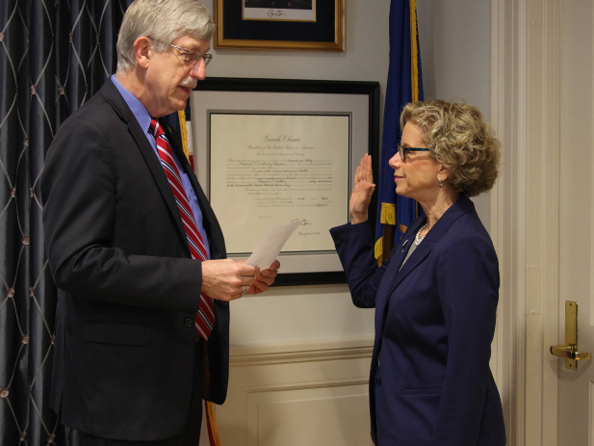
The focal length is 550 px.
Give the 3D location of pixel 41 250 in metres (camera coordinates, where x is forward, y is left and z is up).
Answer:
(2.06, 0.95, -0.10)

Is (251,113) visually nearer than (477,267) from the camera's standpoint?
No

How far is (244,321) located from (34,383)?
0.83 m

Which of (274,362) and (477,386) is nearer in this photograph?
(477,386)

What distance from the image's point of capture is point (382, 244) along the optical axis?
2.29 m

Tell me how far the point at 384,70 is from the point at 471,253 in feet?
4.41

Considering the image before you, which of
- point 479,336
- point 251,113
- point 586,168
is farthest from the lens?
point 251,113

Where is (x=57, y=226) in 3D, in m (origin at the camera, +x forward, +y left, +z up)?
(1.25, 0.54, -0.01)

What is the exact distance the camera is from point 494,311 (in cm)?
137

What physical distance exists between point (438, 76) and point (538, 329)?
1143 millimetres

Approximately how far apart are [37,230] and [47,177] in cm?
88

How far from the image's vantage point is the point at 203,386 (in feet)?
5.45

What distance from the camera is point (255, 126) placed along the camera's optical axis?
234 centimetres

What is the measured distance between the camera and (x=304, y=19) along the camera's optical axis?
2.36 meters

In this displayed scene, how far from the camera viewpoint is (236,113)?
2315 millimetres

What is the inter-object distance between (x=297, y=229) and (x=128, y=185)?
1168mm

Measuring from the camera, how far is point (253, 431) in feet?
7.80

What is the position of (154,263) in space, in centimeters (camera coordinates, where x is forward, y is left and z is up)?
(128, 33, -9)

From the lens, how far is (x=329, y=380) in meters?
2.44

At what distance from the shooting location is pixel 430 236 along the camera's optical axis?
1495 mm

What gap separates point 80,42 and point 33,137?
1.30 feet

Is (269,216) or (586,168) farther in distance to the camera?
(269,216)

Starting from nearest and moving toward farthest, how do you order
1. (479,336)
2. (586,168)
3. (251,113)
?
(479,336) → (586,168) → (251,113)
